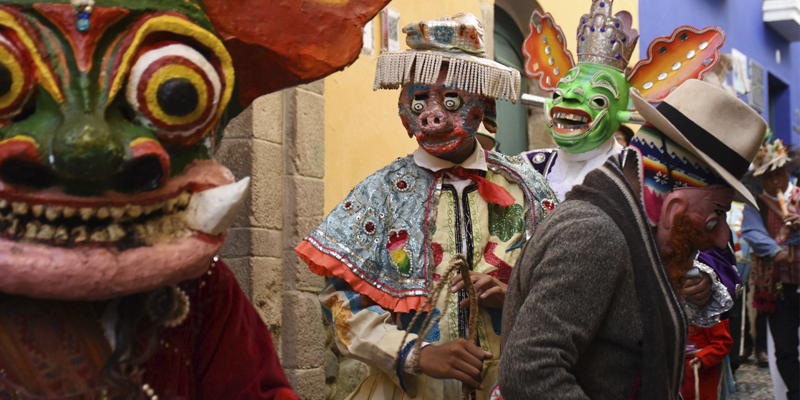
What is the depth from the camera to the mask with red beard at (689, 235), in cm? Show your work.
Edges: (678, 188), (679, 290)
Actual span across the view ≈ 27.1 cm
Span in the image = √((679 − 678)² + (290 − 188)²) = 102 px
Focal length ≈ 880 px
Distance = focal length × actual span / span in the image = 880 × 27.1 / 102 = 233.8 cm
